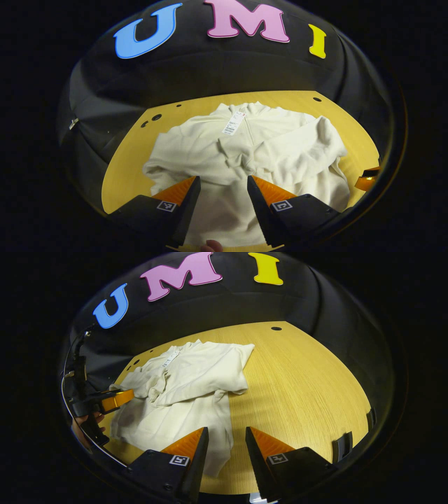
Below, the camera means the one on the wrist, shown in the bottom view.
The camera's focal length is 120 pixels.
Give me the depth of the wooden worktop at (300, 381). 235 millimetres from the camera.
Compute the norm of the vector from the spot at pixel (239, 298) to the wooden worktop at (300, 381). Straight line: 520 millimetres.
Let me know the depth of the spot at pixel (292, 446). It's 142 millimetres away.
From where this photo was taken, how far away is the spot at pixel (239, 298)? The spot at pixel (239, 298) sits about 417 millimetres away.
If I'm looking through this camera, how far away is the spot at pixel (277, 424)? Its depth is about 182 millimetres.
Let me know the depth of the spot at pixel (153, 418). 234 millimetres or so.
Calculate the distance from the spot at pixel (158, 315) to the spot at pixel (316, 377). roughly 732 millimetres
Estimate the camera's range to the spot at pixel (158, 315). 421 millimetres, roughly.
